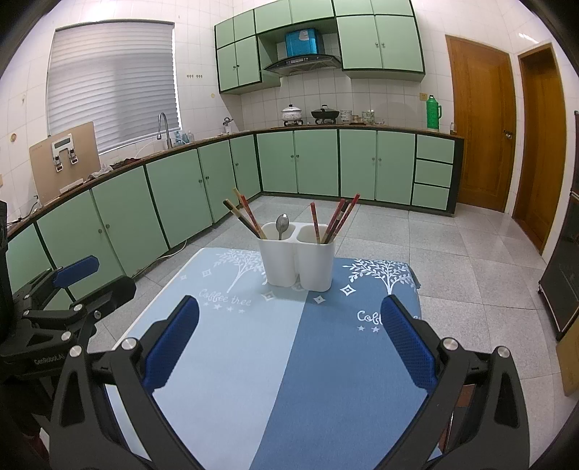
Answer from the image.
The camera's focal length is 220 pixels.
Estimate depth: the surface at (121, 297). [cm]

About 11 centimeters

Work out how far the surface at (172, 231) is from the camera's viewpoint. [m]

About 1.56 meters

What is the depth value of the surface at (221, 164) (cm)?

About 191 centimeters

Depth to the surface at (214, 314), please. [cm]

About 41 centimeters

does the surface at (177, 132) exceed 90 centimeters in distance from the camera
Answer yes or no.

Yes

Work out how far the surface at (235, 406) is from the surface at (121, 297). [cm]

About 25 centimeters

